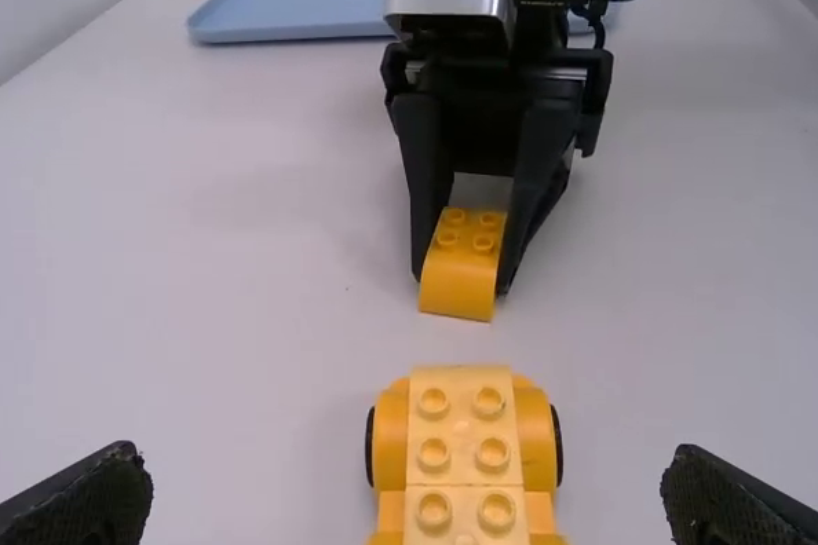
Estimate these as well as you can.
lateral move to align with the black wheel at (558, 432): 0.050 m right
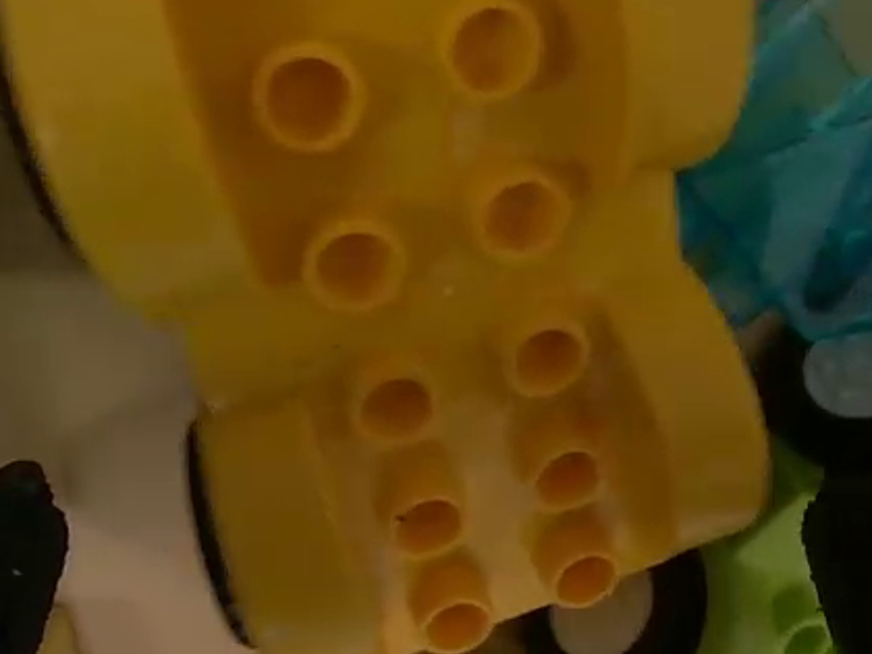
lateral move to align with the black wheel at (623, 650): 0.026 m right
